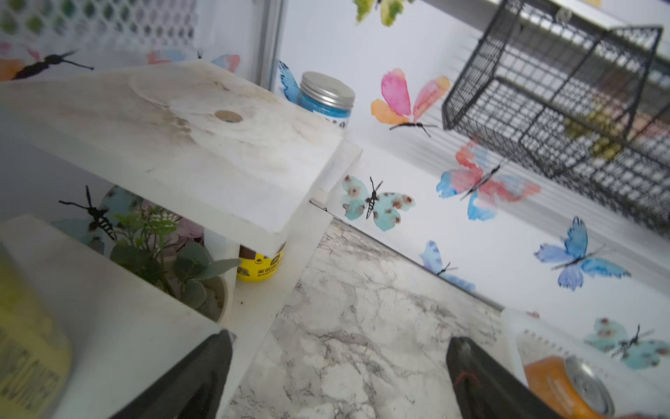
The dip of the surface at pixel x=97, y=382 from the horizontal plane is 0°.
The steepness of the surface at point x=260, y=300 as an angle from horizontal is 1°.
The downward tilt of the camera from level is 37°.
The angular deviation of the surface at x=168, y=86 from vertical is 90°.
